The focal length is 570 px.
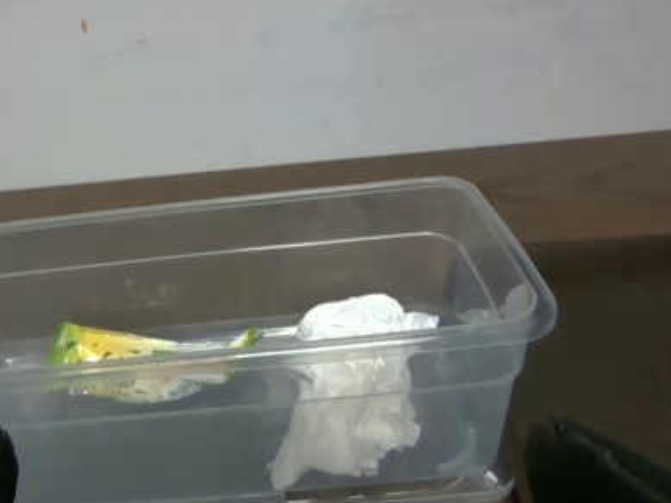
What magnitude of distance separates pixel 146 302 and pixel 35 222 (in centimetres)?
8.1

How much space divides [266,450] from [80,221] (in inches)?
6.61

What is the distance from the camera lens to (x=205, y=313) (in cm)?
35.1

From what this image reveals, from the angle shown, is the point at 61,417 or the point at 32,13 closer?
the point at 61,417

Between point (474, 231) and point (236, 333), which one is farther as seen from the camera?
point (236, 333)

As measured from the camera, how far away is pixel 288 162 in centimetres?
61.4

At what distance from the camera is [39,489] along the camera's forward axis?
245 mm

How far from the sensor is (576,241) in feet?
1.494

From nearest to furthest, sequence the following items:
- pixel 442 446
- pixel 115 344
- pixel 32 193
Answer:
pixel 442 446 → pixel 115 344 → pixel 32 193

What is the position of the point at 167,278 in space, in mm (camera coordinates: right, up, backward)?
(-103, -16, -334)

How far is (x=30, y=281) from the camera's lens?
0.321 metres

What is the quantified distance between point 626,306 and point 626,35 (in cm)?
32.4

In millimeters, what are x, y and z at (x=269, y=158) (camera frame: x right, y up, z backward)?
(-73, 101, -611)

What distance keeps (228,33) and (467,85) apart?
0.246 m

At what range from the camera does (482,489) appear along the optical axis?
0.265 meters

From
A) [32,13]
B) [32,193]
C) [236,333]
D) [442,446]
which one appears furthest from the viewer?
[32,193]

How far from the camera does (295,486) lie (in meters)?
0.260

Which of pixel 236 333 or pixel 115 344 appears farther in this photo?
pixel 236 333

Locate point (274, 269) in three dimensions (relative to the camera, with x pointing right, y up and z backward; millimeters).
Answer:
(-38, -11, -339)

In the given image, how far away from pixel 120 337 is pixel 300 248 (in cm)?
12.2

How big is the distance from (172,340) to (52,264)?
0.086 meters

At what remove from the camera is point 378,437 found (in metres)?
0.250

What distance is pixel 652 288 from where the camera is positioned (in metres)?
0.401
